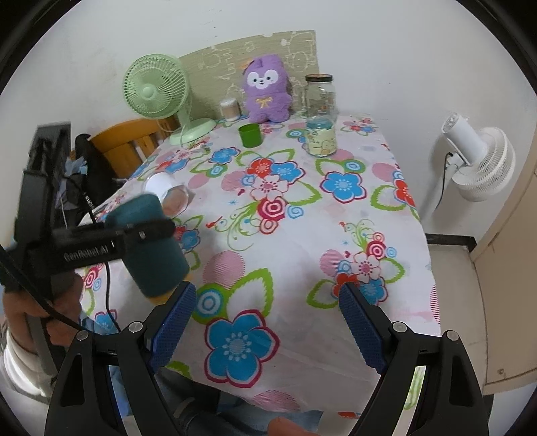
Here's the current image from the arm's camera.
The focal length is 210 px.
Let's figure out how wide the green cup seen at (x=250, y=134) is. Around 0.050 meters across.
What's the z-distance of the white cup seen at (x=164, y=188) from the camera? It's about 0.317 meters away.
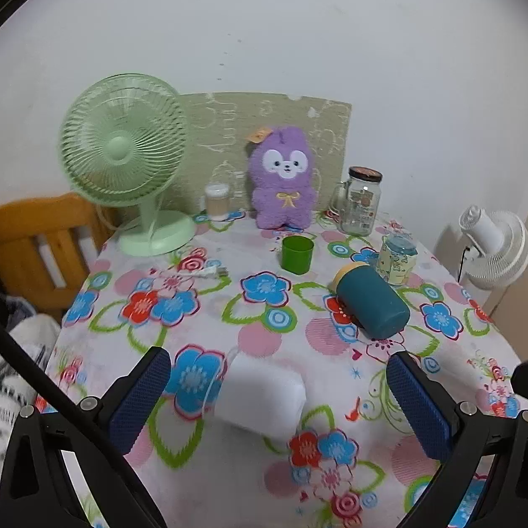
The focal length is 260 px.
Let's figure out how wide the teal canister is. Around 0.067 meters across.
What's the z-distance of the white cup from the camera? It's about 0.196 meters away.
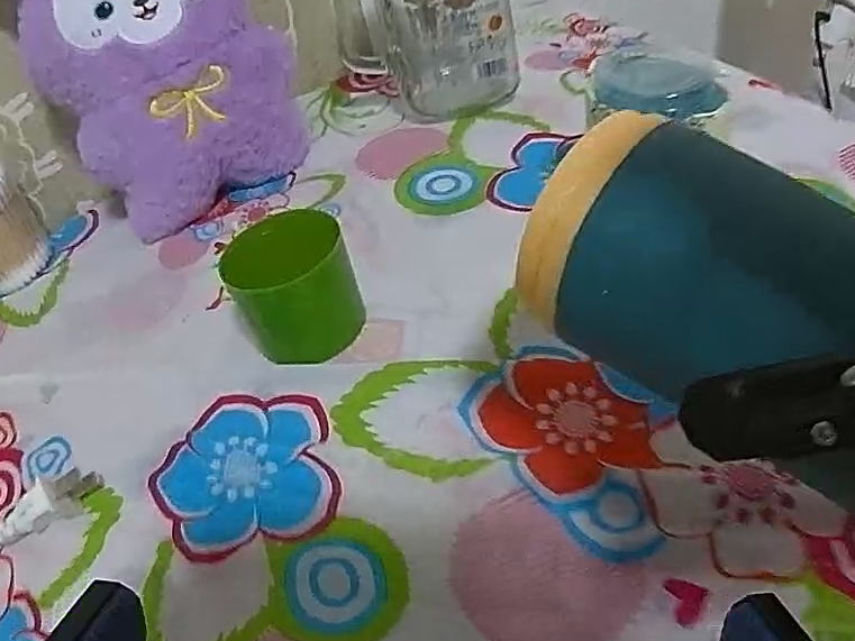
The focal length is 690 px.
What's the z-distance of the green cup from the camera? It's about 0.258 meters away.
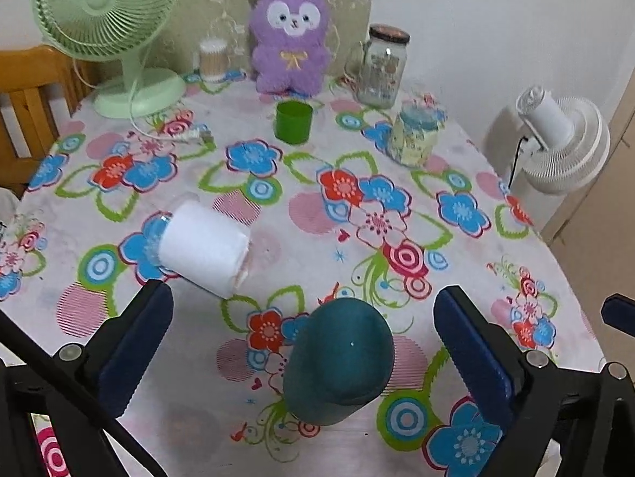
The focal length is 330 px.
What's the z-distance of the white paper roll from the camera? It's about 0.256 meters away.
